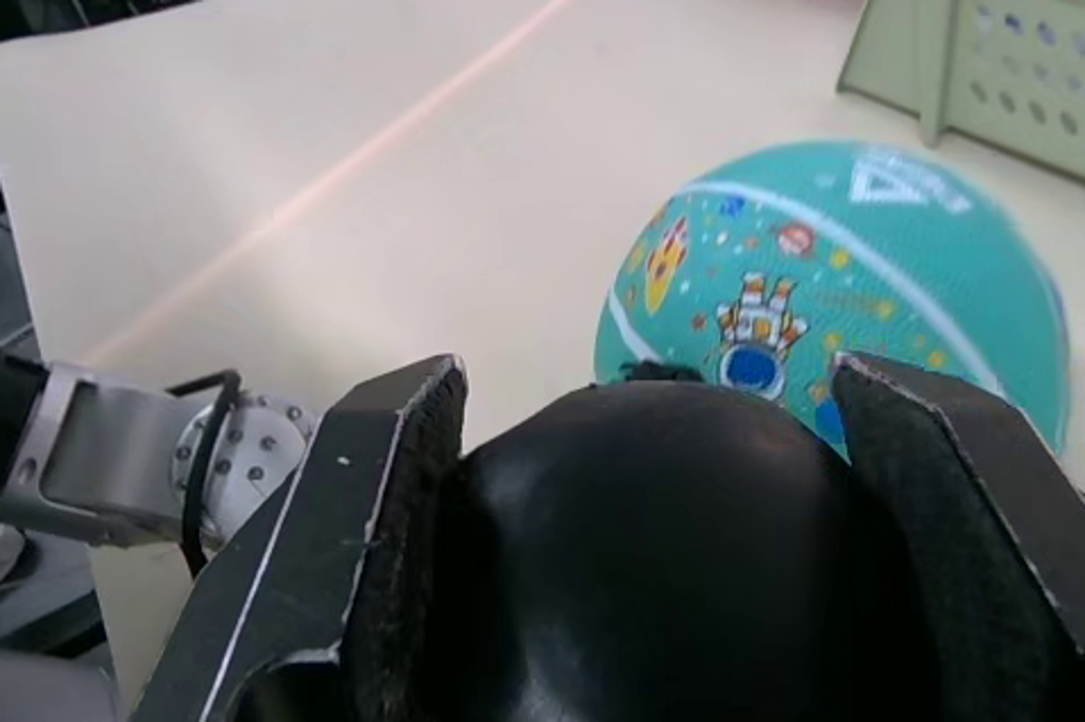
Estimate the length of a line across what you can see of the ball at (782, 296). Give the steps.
Actual span ≈ 15.4 cm
Edge pixels: (608, 296), (1058, 296)
Span in pixels = 1058 − 608 = 450 px
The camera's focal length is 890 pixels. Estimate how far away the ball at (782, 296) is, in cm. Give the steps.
Distance = focal length × actual span ÷ span in pixels = 890 × 15.4 ÷ 450 = 30.5 cm
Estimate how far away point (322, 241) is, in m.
0.53
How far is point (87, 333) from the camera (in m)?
0.48
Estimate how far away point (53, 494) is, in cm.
31.5
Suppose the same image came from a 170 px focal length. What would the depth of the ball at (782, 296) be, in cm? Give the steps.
Distance = focal length × actual span ÷ span in pixels = 170 × 15.4 ÷ 450 = 5.8 cm
